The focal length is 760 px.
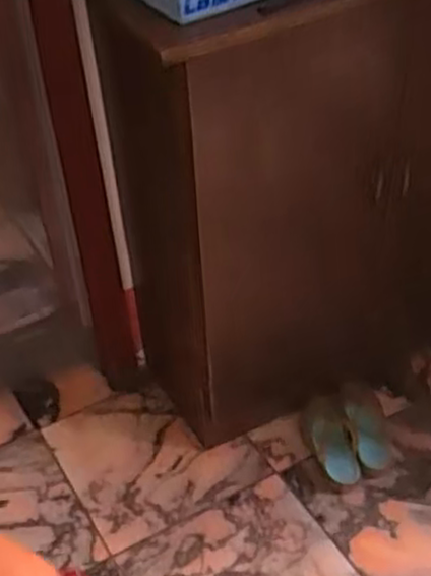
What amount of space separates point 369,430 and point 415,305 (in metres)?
0.28

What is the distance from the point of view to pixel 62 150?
1.61 meters

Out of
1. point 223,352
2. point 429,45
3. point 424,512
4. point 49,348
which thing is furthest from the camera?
point 49,348

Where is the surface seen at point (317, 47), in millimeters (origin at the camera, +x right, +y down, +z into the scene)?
(146, -333, 1184)

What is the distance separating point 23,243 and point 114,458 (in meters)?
0.83

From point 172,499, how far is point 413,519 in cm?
49.5

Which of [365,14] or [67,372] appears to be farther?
[67,372]

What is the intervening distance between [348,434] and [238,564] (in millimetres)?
387

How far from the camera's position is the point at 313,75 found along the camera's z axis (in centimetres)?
122.4

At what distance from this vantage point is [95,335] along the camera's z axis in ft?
5.83

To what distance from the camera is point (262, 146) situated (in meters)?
1.33

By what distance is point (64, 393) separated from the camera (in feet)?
5.71

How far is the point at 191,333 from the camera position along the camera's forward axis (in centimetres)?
166.0

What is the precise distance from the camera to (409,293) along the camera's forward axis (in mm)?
1651

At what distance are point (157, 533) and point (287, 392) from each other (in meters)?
0.43

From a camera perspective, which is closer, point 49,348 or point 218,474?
point 218,474

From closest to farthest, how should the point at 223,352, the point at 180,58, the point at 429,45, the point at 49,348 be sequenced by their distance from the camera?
the point at 180,58 < the point at 429,45 < the point at 223,352 < the point at 49,348

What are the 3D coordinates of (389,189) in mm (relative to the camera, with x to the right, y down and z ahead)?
(325, -173, 1494)

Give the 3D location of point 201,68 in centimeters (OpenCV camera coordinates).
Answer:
(-2.0, -29.7, 115.0)

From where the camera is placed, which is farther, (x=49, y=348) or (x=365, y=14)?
(x=49, y=348)

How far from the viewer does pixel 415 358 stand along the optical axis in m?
1.74

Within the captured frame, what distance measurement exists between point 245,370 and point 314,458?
0.24m

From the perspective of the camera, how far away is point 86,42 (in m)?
1.34
